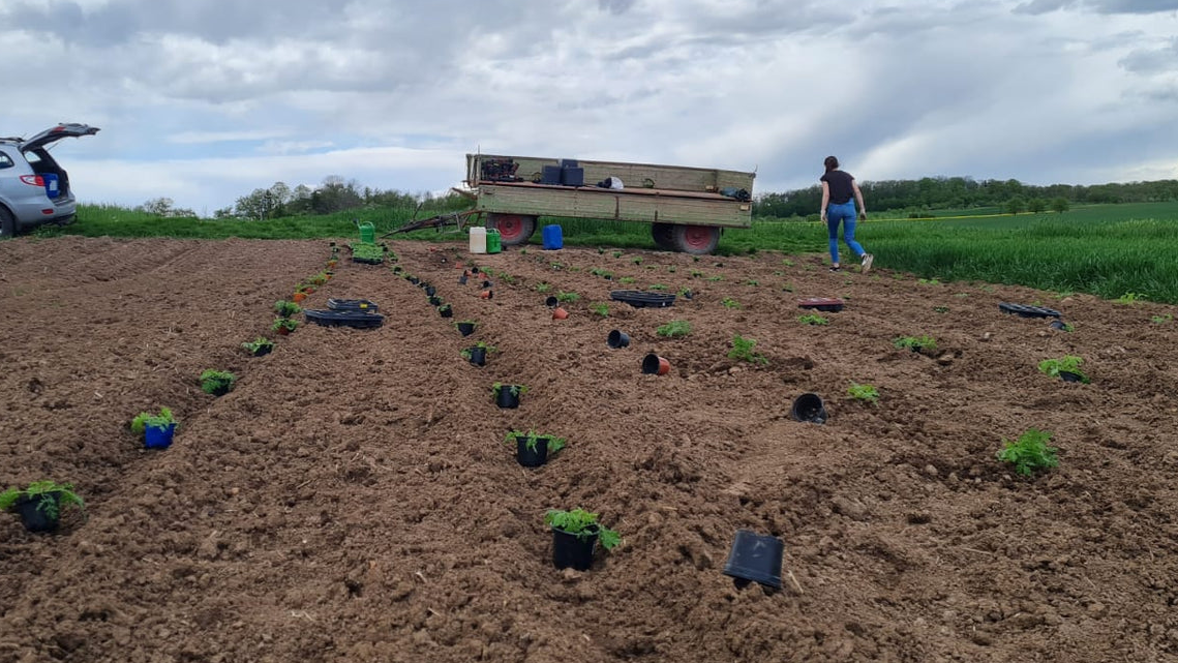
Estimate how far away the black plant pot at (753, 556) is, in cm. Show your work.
Opposite edges: (741, 529), (741, 587)
True span: about 23.3 cm
Apparent span = 587 - 529 = 58 px
Focal length: about 920 px
Distance from the camera = focal length * true span / apparent span = 920 * 23.3 / 58 = 369.6 cm
